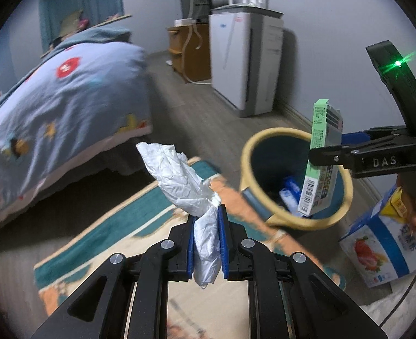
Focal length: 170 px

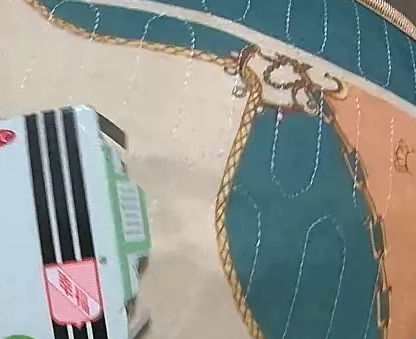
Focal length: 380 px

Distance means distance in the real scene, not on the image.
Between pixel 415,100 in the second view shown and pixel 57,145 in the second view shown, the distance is 173 mm.
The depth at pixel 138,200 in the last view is 122 mm.
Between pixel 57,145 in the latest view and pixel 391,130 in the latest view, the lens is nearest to pixel 57,145 in the latest view.
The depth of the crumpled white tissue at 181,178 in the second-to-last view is 108 mm.
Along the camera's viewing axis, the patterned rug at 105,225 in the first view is 267 mm out.
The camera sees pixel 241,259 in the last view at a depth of 132 mm.
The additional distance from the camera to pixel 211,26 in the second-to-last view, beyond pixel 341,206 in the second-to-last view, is 474 mm.
